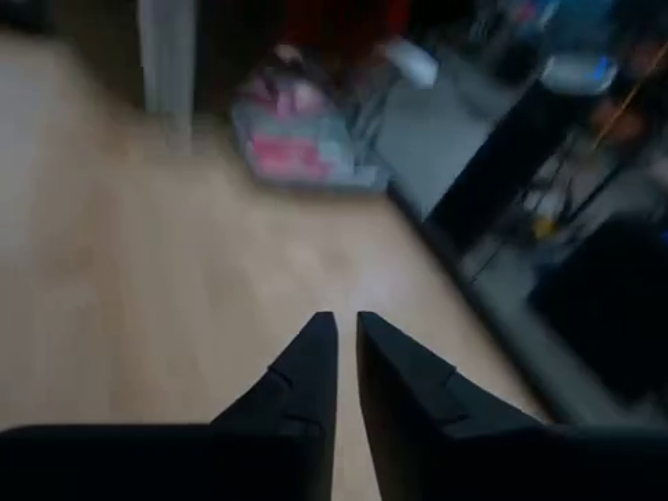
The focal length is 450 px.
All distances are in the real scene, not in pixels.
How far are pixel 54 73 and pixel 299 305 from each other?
409 mm

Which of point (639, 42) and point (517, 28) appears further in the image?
point (517, 28)

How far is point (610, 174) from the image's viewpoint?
8.900 feet

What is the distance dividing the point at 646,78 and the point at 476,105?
246.7 centimetres

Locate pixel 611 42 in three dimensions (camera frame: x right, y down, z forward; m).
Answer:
(1.451, -1.091, 2.461)

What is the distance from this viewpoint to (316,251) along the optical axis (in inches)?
19.33

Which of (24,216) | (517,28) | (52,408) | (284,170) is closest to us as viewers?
(52,408)

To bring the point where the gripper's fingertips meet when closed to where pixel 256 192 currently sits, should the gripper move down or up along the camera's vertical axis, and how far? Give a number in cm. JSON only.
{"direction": "up", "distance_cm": 8.6}

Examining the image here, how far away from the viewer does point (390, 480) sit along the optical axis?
8.2 centimetres

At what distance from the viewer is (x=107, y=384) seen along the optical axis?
0.287 metres

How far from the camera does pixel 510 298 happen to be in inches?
87.18

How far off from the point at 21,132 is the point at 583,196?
296.4 cm

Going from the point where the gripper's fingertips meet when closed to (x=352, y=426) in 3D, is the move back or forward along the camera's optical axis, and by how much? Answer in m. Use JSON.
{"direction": "forward", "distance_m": 0.240}

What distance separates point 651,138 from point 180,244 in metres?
2.818

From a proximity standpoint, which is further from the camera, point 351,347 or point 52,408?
point 351,347

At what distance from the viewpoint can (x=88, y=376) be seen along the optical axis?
28.4cm

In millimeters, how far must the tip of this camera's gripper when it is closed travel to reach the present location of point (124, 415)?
233

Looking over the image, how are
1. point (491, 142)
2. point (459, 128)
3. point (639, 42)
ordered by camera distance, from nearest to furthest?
point (491, 142) < point (639, 42) < point (459, 128)

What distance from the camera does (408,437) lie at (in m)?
0.072

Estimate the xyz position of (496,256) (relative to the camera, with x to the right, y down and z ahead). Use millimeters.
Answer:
(851, 34, 2449)

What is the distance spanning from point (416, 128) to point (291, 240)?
3128 mm

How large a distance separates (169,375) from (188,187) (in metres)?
0.225

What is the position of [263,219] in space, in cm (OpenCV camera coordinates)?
(-7.7, -3.4, 48.8)

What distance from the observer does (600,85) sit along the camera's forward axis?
3.010 ft

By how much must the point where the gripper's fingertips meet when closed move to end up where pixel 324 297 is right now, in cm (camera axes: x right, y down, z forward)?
(-1.3, 2.7, 33.3)

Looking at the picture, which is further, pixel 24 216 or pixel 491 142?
pixel 491 142

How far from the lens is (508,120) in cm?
101.4
